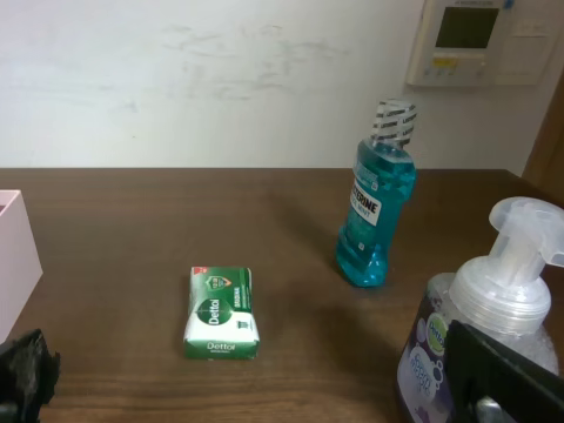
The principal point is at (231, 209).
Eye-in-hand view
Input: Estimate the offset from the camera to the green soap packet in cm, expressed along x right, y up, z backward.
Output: -0.8, -9.5, -28.5
